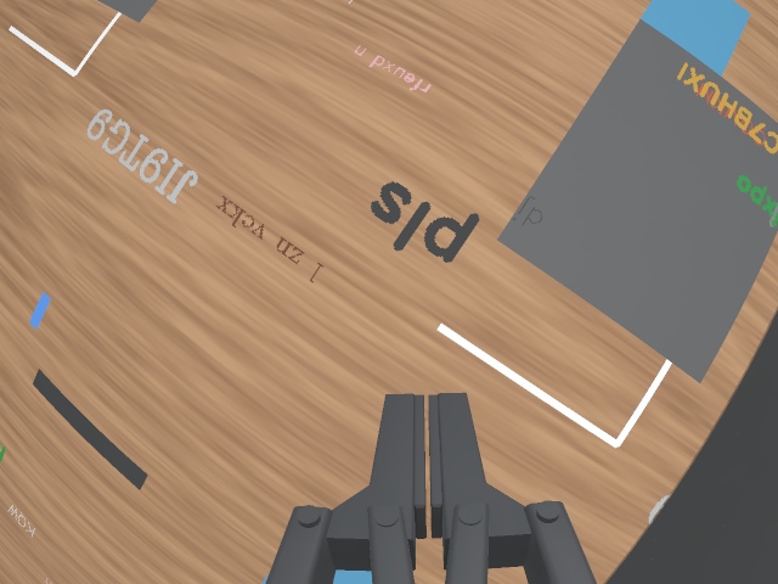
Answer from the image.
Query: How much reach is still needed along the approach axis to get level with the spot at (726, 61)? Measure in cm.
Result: 7.8 cm
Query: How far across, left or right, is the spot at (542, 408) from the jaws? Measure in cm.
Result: right: 3.6 cm
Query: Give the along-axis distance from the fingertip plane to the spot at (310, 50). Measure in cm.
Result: 8.2 cm
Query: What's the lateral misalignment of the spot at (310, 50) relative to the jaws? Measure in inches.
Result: left: 1.5 in
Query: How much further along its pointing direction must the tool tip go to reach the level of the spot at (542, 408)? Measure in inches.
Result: 0.6 in
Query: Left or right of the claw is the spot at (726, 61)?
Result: right
